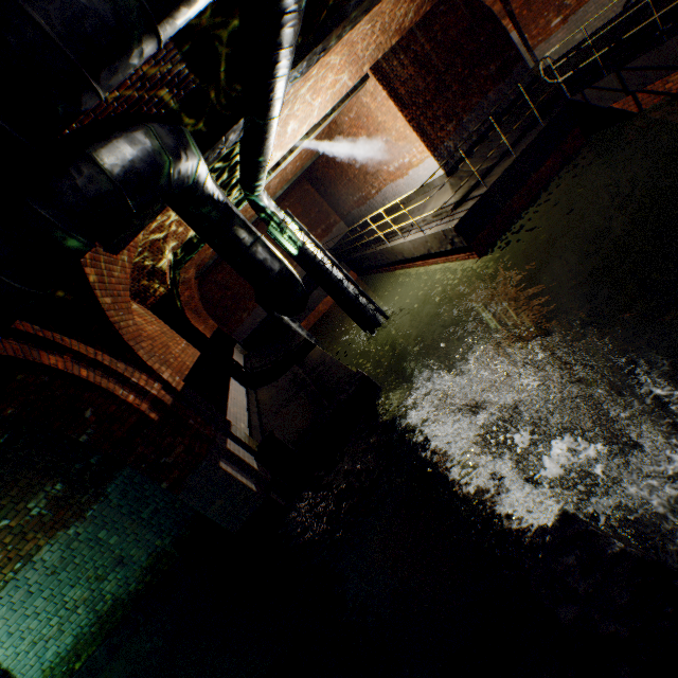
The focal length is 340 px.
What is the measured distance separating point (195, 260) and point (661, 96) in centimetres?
1423

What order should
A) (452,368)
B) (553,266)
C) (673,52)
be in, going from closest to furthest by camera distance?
(673,52) → (553,266) → (452,368)

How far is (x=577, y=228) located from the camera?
10094mm

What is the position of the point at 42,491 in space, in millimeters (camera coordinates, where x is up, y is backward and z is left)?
(-2116, -4719, 4122)

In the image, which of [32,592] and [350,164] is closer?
[32,592]

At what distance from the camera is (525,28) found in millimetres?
10828

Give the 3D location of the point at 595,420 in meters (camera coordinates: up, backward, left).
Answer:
(-1.91, -7.99, -6.05)

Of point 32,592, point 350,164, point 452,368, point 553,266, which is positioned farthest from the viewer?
point 350,164

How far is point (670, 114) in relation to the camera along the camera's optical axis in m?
8.16

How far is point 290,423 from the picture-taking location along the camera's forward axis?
680cm

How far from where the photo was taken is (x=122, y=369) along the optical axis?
447 centimetres

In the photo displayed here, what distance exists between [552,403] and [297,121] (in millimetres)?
10053

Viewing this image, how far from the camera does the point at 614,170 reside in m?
10.0

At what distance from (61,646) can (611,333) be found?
13.1m

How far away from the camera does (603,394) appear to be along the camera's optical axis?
8.27 meters

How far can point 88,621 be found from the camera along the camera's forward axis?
517 cm

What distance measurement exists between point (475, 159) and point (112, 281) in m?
10.9

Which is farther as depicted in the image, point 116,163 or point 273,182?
point 273,182

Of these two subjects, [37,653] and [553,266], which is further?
[553,266]

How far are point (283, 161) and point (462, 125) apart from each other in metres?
6.06

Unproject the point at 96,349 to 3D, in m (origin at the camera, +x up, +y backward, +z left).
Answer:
(-0.13, -4.36, 3.12)

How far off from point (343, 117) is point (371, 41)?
12.2ft

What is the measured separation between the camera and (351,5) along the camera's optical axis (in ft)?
16.5
